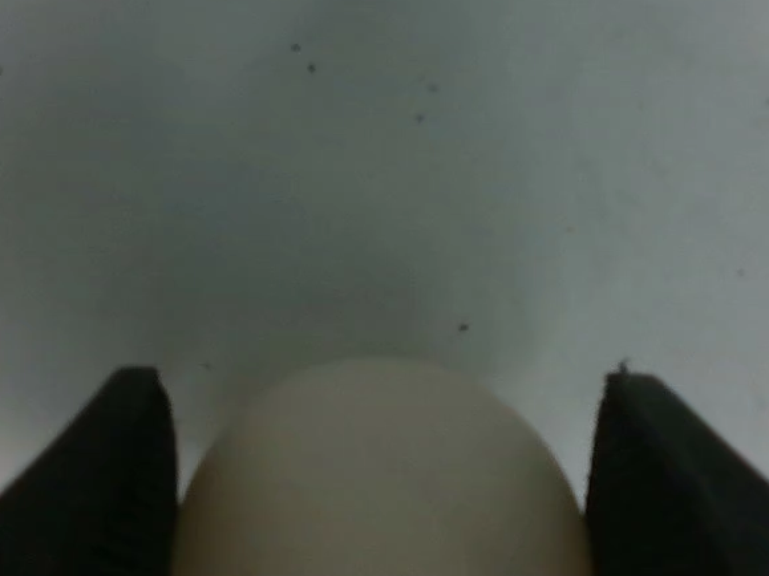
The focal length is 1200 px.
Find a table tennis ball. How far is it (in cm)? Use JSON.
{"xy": [381, 512], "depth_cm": 10.4}
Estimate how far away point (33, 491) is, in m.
0.091
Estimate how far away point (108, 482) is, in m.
0.093
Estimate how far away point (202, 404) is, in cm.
13.0
